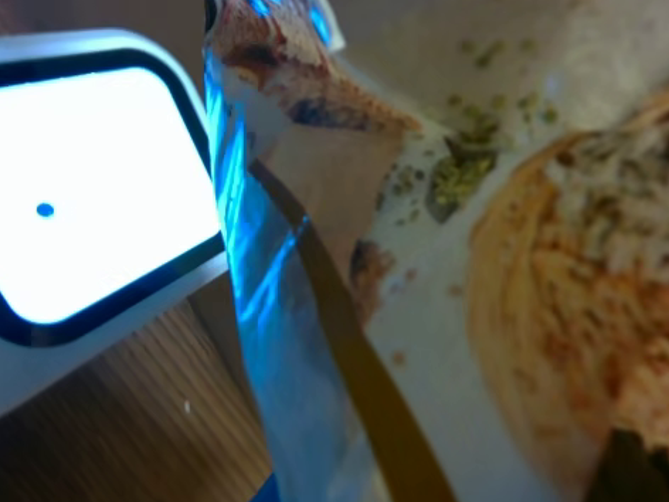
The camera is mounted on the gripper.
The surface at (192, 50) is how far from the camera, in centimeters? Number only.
22.5

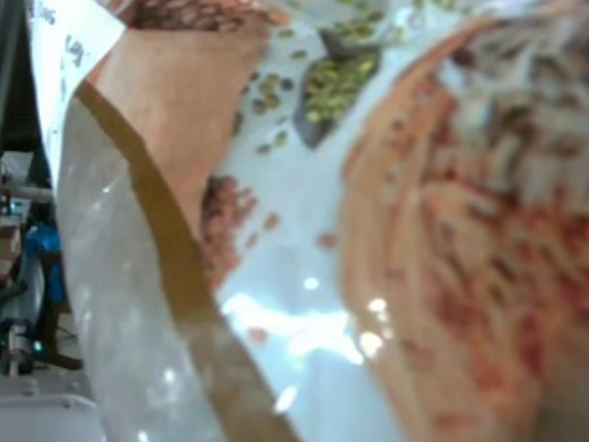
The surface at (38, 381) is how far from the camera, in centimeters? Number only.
41.6

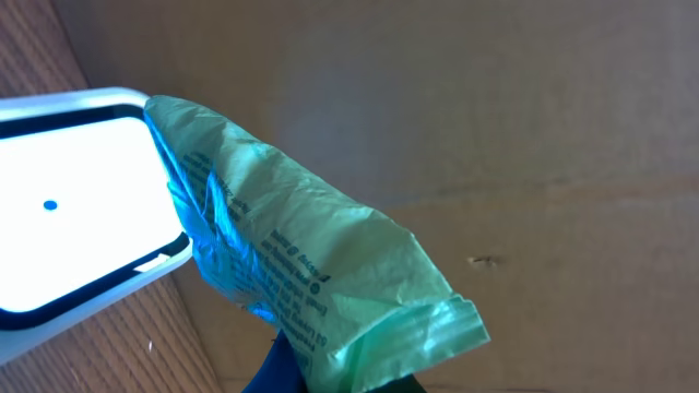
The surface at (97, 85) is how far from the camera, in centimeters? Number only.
23.1

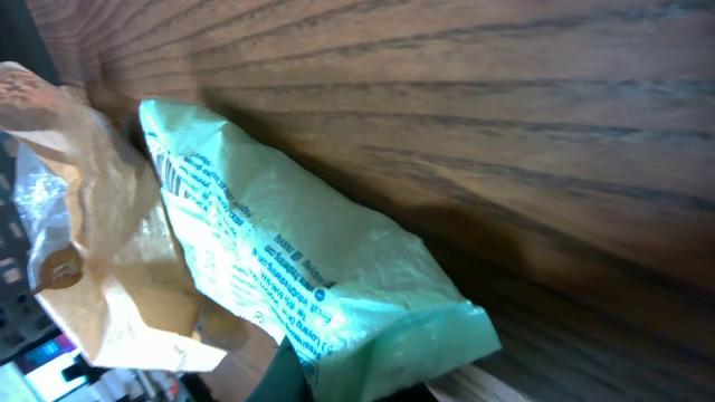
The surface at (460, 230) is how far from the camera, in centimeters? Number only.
7.2

